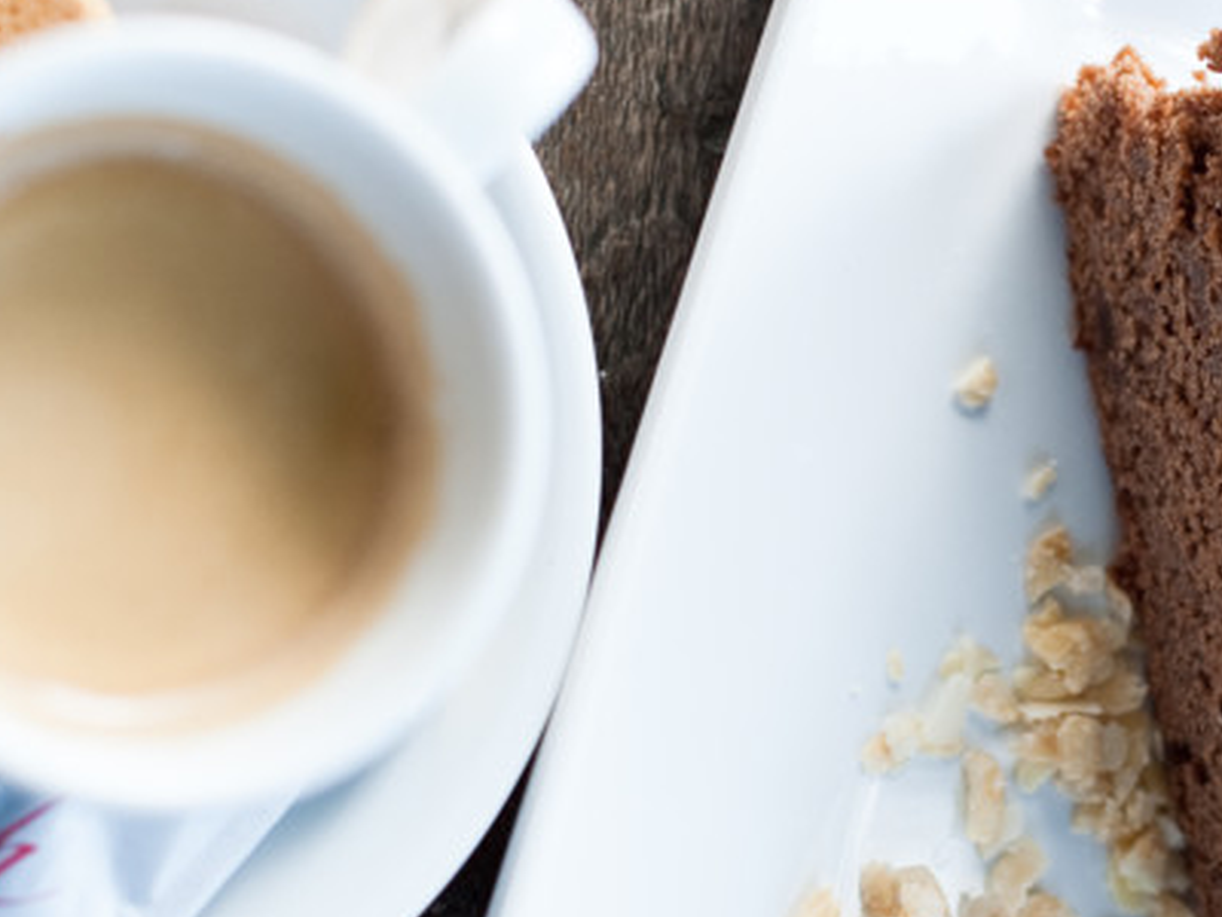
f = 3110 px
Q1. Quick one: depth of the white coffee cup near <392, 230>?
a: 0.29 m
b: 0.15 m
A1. a

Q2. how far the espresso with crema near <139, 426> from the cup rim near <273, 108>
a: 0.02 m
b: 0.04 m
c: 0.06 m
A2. b

